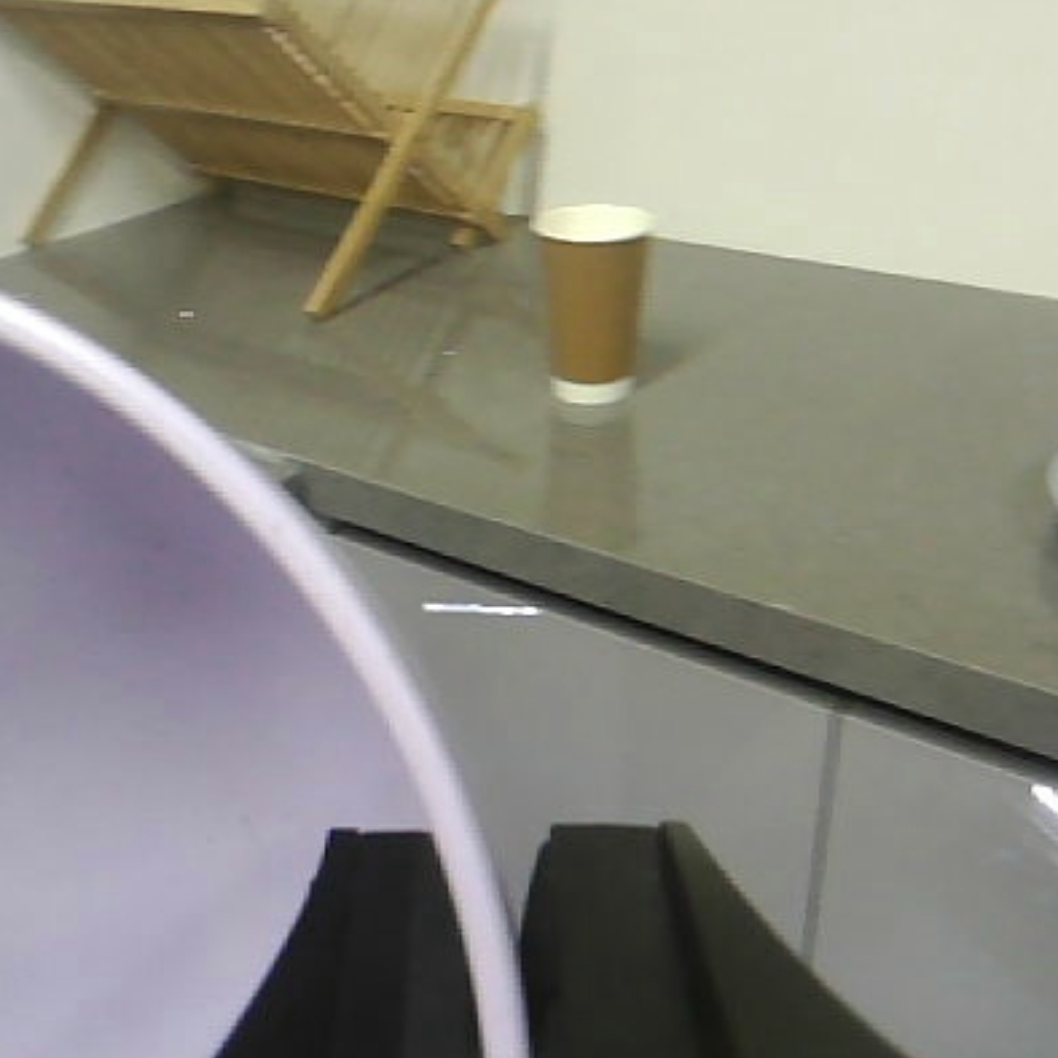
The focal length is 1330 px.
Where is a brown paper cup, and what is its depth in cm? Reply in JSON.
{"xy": [594, 243], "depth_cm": 93.4}
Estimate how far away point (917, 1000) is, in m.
0.830
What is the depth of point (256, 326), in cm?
118.0
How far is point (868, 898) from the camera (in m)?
0.817
